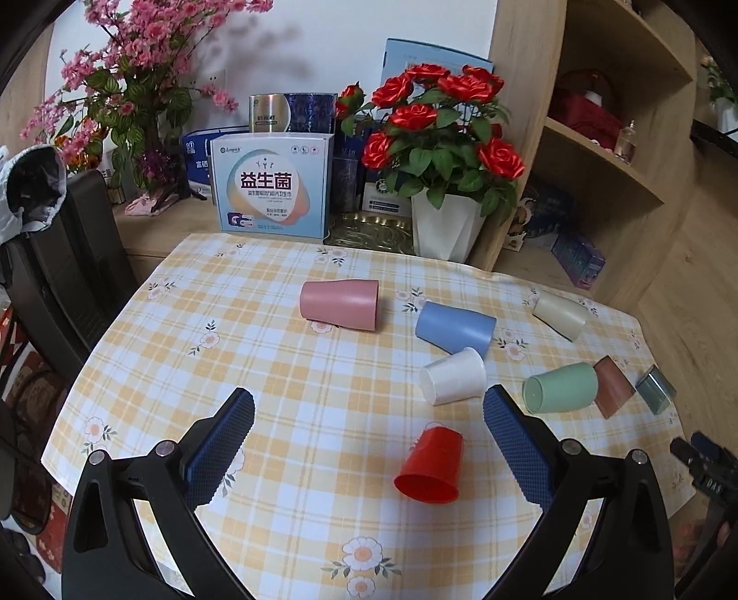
the pink cup at (344,303) how wide
In centimetres, please. Just the number. 6.1
depth of the pink cup at (344,303)
In centimetres, please. Just the number. 37.1
Figure out the length of the pink cup at (344,303). In centimetres, please. Just the number. 10.6
Which one is deeper in the image, the blue cup at (449,327) or the flower vase at (444,234)? flower vase
